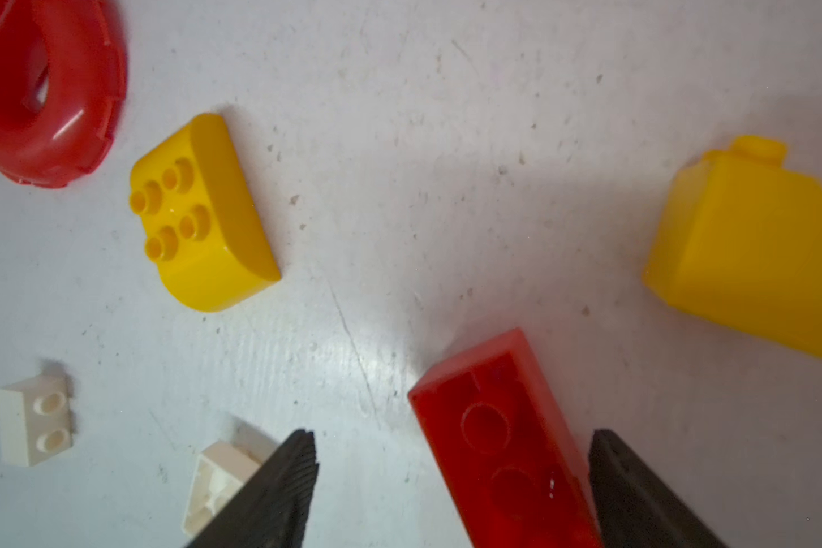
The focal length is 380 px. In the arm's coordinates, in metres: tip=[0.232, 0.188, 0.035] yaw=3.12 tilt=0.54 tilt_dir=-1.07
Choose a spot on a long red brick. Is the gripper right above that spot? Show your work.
Long red brick: at (507, 455)
Where the gripper would land: (458, 441)
Gap right in the image ≈ 0.013 m
Gap up in the image ≈ -0.002 m
Image right, in the arm's axes = (cos(yaw), sin(yaw)) = (cos(3.12), sin(3.12)) = (-1.000, 0.022)
Image up, in the arm's axes = (-sin(yaw), cos(yaw)) = (-0.022, -1.000)
Move = gap right · image right + gap up · image up = 0.013 · (-1.000, 0.022) + (-0.002) · (-0.022, -1.000) = (-0.013, 0.002) m
New position = tip + move = (0.232, 0.188) + (-0.013, 0.002) = (0.219, 0.190) m
Length of the move = √((-0.013)² + 0.002²) = 0.013 m
Lined up (within 0.02 m)? 0.013 < 0.02, so yes
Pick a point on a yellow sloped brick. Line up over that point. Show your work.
Yellow sloped brick: at (760, 254)
Where the gripper would land: (458, 441)
Gap right in the image ≈ 0.063 m
Gap up in the image ≈ 0.047 m
Image right, in the arm's axes = (cos(yaw), sin(yaw)) = (cos(3.12), sin(3.12)) = (-1.000, 0.022)
Image up, in the arm's axes = (-sin(yaw), cos(yaw)) = (-0.022, -1.000)
Move = gap right · image right + gap up · image up = 0.063 · (-1.000, 0.022) + 0.047 · (-0.022, -1.000) = (-0.064, -0.046) m
New position = tip + move = (0.232, 0.188) + (-0.064, -0.046) = (0.168, 0.142) m
Length of the move = √((-0.064)² + (-0.046)²) = 0.079 m
Lined up to begin with (within 0.02 m)? 0.079 ≥ 0.02, so no
